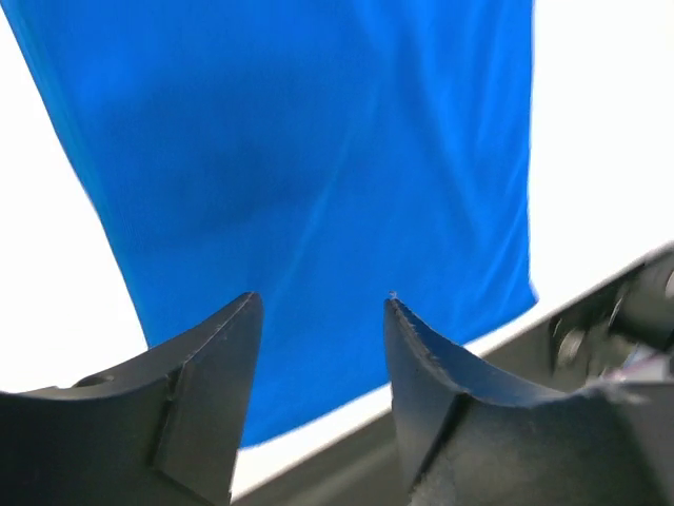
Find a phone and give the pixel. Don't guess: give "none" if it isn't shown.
none
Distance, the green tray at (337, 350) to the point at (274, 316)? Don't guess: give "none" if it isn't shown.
none
